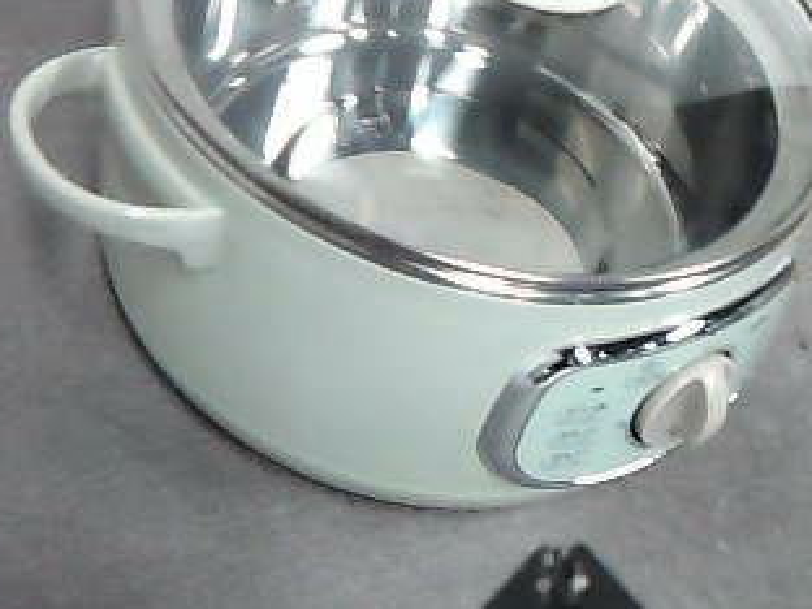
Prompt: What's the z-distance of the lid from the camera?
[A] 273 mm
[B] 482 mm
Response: B

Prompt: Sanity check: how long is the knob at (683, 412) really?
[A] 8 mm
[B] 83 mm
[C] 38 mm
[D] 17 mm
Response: C

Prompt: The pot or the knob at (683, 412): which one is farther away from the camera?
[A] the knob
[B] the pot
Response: B

